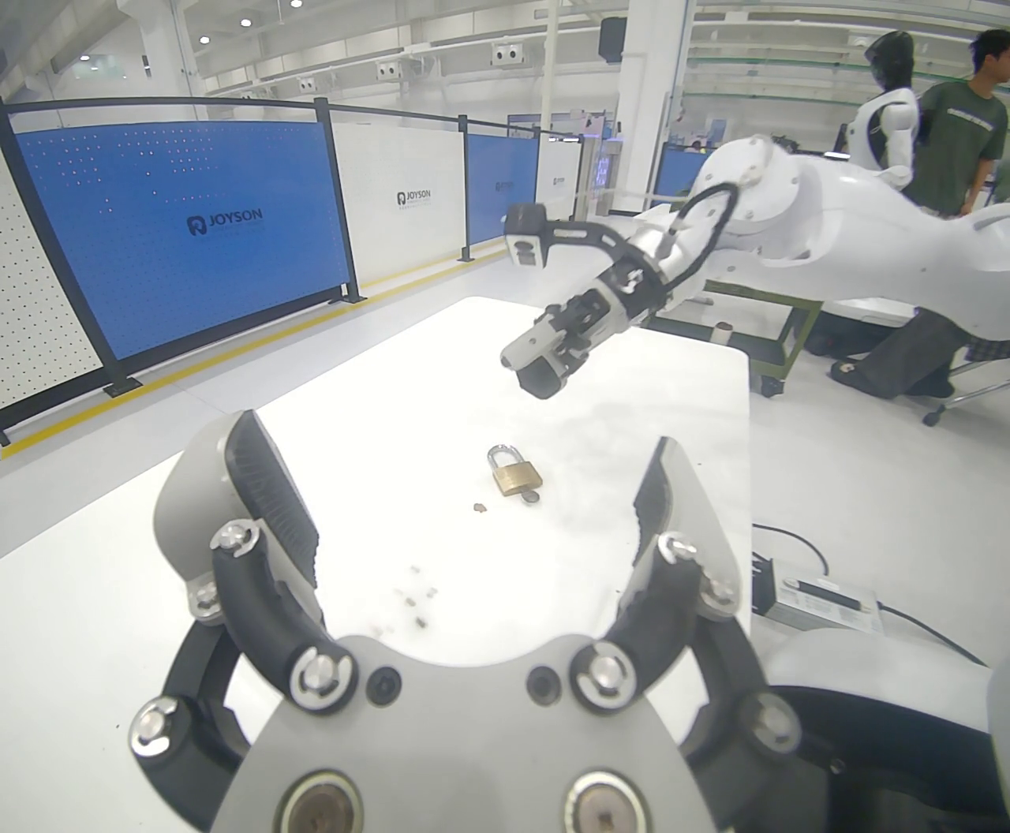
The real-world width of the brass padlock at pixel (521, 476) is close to 4.4 cm.
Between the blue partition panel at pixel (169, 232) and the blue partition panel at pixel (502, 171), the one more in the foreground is the blue partition panel at pixel (169, 232).
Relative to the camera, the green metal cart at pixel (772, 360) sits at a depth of 176.4 cm.
